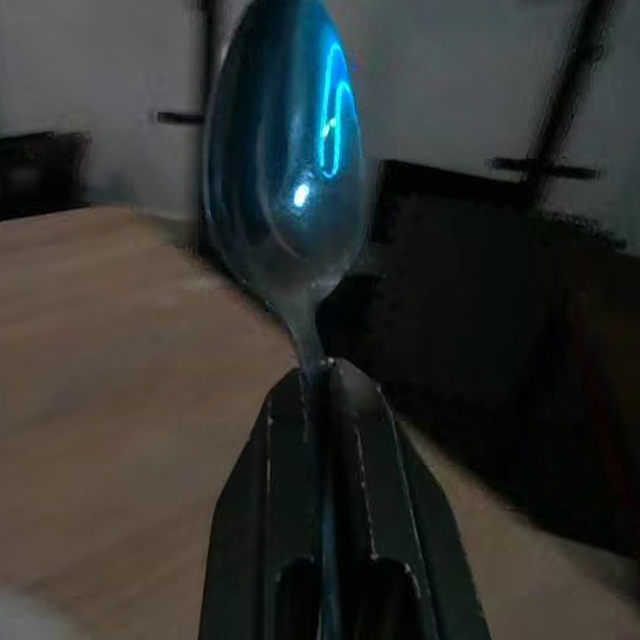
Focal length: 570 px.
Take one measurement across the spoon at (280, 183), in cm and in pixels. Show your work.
Physical span ~ 3.5 cm
Endpoints: (205, 194), (361, 173)
Apparent span = sqrt((361 - 205)**2 + (194 - 173)**2) = 157 px
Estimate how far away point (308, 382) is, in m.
0.102
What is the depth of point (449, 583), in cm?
6.6
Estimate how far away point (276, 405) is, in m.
0.088
